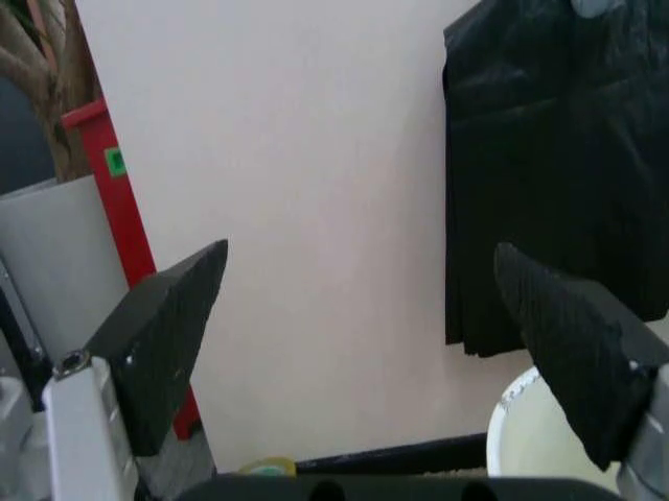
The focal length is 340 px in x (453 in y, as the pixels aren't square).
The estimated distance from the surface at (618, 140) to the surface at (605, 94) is 4.5 cm.
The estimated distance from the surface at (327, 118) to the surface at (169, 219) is 26.9 cm.
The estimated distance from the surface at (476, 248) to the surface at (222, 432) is 49.8 cm.
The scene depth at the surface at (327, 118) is 46.8 cm.
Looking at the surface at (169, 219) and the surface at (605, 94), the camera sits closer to the surface at (605, 94).
